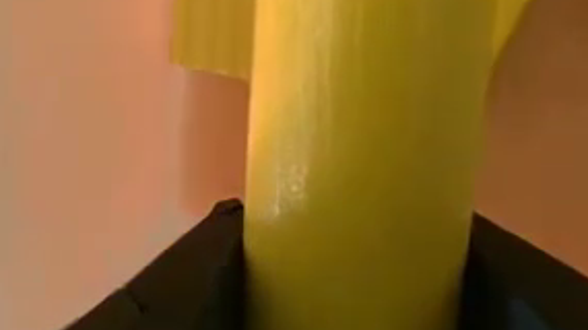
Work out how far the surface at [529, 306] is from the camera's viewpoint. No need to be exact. 7 cm
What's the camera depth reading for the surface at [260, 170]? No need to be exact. 8 cm
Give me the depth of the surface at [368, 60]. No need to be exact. 7 cm
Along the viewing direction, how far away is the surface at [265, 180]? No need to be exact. 8 cm
